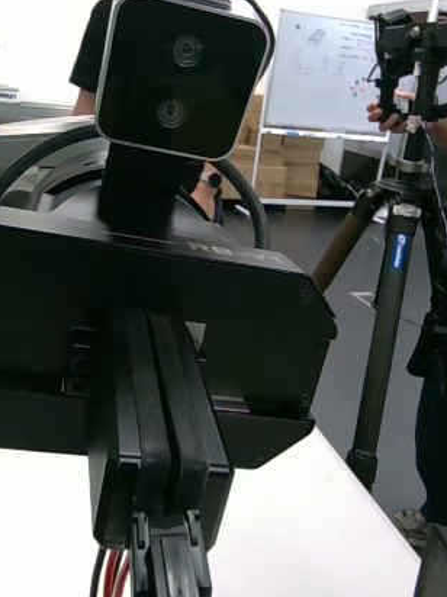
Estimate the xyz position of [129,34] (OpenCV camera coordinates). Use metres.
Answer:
(-0.024, -0.067, 0.140)

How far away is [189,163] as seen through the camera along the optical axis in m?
0.180

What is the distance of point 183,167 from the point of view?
0.182 metres

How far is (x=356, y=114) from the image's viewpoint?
477.3cm

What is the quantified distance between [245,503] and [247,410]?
0.511 meters

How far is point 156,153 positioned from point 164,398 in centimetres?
8.5

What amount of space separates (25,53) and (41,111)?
18.69 inches

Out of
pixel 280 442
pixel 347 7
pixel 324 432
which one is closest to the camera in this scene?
pixel 280 442

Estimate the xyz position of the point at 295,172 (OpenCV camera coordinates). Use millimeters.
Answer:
(659, -1176, 5307)

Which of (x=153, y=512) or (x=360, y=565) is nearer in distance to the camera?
(x=153, y=512)

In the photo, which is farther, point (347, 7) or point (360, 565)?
point (347, 7)

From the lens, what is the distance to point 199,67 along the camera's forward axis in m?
0.148

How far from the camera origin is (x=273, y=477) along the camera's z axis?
70.3 cm

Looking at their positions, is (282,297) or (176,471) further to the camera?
(282,297)

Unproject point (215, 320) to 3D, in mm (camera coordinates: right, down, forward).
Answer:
(-3, 6, 164)

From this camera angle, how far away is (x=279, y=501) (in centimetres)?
66.4

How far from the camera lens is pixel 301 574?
1.882ft

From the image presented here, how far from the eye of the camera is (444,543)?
9.8 cm

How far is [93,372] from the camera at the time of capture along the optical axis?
0.157 m

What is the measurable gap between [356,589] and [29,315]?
529 mm

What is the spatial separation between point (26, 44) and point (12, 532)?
4.684 metres

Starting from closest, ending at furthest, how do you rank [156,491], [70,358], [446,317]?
[156,491], [70,358], [446,317]

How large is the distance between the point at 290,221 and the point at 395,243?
4.290 m
